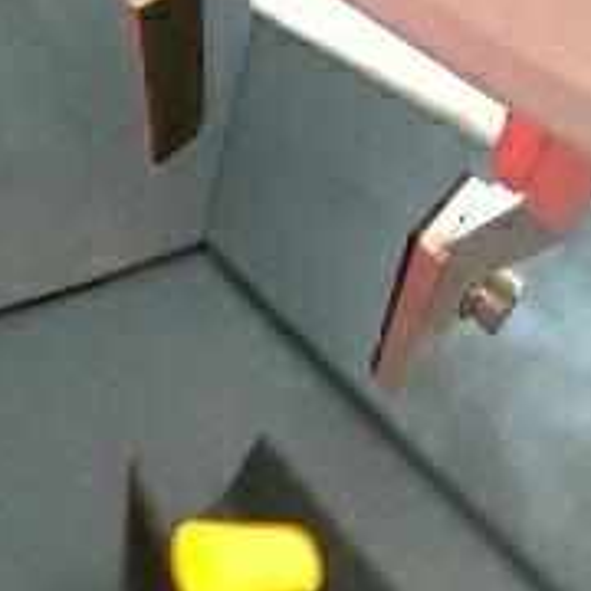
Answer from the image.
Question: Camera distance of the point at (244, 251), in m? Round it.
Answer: 0.51

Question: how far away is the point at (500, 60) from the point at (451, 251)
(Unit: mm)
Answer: 41

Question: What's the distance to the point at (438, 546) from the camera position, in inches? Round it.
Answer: 14

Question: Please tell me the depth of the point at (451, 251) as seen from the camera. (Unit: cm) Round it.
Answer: 11

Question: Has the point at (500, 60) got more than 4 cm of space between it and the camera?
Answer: Yes

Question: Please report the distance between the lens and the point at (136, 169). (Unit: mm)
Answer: 480

